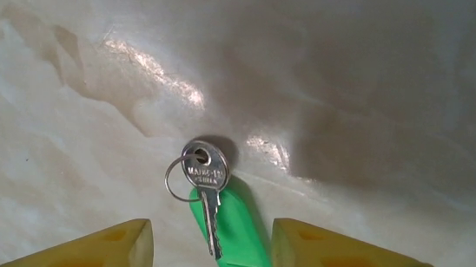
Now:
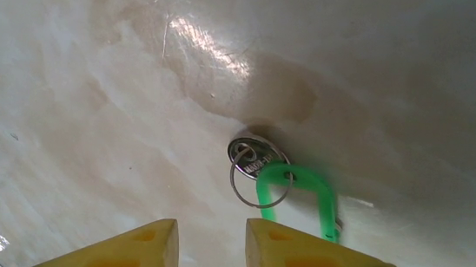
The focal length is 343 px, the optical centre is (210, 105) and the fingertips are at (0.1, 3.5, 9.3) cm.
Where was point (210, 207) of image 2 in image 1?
[100, 188]
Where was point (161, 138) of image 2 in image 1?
[49, 127]
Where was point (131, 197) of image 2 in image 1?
[33, 191]
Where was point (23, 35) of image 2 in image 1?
out of view
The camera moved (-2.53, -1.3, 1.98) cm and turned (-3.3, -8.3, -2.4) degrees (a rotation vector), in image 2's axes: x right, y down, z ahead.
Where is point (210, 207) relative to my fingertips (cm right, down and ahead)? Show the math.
Match in image 1: (100, 188)
Lens distortion: small
Without the rotation = (100, 188) rotated by (3.3, 8.3, 2.4) degrees = (151, 161)
Disparity in x = 151 - 210 = -59 px
Pixels from centre = 151 - 210 = -59 px
Depth = (focal length × move right - pixels from centre × move ahead) / disparity = (343 × (-2.53) - (-59) × 1.98) / (-59) = (-867.79 - (-116.82)) / (-59) = -750.97 / (-59) = 12.7 cm
Right of the camera = (x - centre x) × depth / focal length = (210 - 210) × 12.7 / 343 = 0.0 cm
Down from the camera = (y - centre y) × depth / focal length = (207 - 105) × 12.7 / 343 = 3.8 cm
Offset = (right, down, depth) - fingertips = (0.0, 3.8, 12.7) - (0.1, 3.5, 9.3) = (-0.1, 0.3, 3.4) cm
Would the fingertips close on that exact spot? no
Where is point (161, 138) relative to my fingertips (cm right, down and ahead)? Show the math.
Match in image 1: (49, 127)
Lens distortion: small
Without the rotation = (49, 127) rotated by (3.3, 8.3, 2.4) degrees = (106, 101)
Disparity in x = 106 - 161 = -55 px
Pixels from centre = 106 - 210 = -104 px
Depth = (focal length × move right - pixels from centre × move ahead) / disparity = (343 × (-2.53) - (-104) × 1.98) / (-55) = (-867.79 - (-205.92)) / (-55) = -661.87 / (-55) = 12.0 cm
Right of the camera = (x - centre x) × depth / focal length = (161 - 210) × 12.0 / 343 = -1.7 cm
Down from the camera = (y - centre y) × depth / focal length = (138 - 105) × 12.0 / 343 = 1.2 cm
Offset = (right, down, depth) - fingertips = (-1.7, 1.2, 12.0) - (0.1, 3.5, 9.3) = (-1.8, -2.3, 2.7) cm
Would the fingertips close on that exact spot? no
